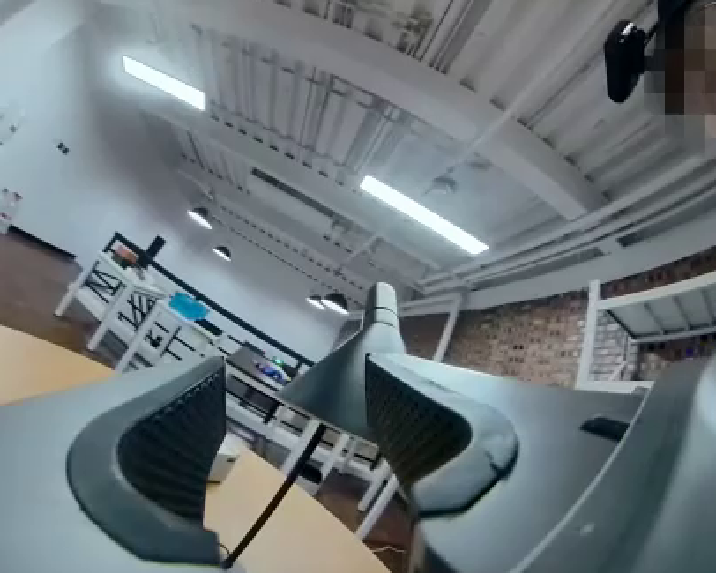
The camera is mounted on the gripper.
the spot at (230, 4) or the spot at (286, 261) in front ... the spot at (230, 4)
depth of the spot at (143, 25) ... 1.40 metres
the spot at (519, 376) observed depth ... 2.29 metres
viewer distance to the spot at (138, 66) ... 1.38 metres
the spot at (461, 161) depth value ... 1.68 metres
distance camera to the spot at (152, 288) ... 2.10 metres
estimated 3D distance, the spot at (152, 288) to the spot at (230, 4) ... 2.59 metres
